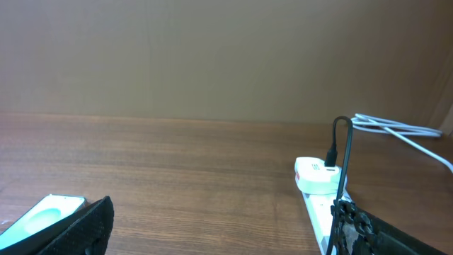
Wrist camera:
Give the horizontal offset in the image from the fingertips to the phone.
Around 9.7 in left.

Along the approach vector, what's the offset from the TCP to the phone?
7.2 in ahead.

